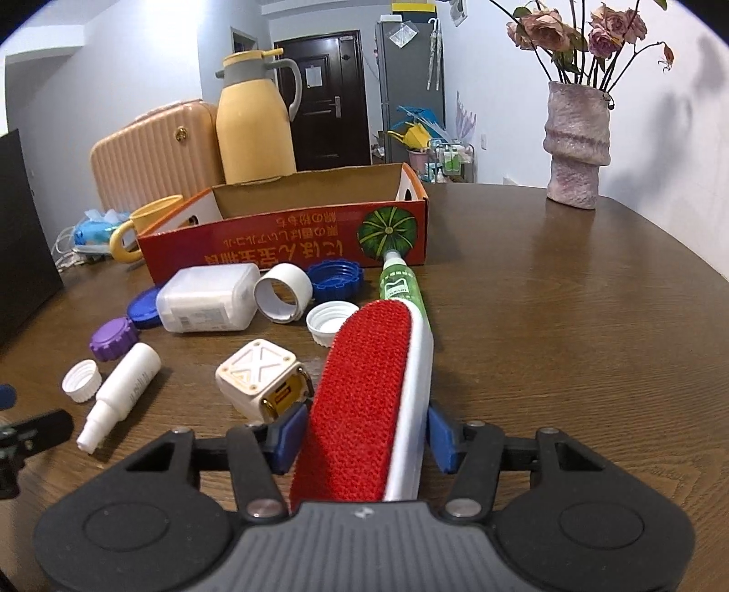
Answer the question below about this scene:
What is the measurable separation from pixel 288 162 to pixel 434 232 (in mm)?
329

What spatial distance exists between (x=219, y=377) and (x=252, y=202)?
0.42m

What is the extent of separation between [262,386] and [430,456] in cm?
9.6

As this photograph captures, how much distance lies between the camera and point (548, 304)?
27.6cm

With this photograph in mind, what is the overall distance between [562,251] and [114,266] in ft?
2.25

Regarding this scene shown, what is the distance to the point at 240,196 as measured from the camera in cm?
50.8

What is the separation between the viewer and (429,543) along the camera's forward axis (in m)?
0.05

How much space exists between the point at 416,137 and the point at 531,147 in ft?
5.02

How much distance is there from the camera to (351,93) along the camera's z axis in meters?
3.71

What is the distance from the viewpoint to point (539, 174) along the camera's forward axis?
3.460 feet

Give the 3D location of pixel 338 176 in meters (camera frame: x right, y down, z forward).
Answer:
(-0.042, -0.239, 0.492)

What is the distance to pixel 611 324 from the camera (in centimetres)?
24.5

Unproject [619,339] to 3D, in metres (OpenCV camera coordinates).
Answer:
(0.215, 0.008, 0.228)

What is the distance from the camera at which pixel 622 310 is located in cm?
25.9

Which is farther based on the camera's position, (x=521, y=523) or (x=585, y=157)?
(x=585, y=157)

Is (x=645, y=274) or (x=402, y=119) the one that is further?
(x=402, y=119)

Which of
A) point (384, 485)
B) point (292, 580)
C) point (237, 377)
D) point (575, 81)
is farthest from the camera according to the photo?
point (575, 81)

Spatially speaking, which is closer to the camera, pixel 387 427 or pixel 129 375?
pixel 387 427

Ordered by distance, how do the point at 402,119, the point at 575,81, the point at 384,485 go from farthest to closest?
the point at 402,119, the point at 575,81, the point at 384,485

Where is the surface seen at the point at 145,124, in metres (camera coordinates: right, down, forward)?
(-0.417, -0.389, 0.451)

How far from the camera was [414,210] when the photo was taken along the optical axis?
307mm

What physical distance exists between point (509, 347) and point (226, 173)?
566mm

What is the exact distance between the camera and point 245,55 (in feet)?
1.38
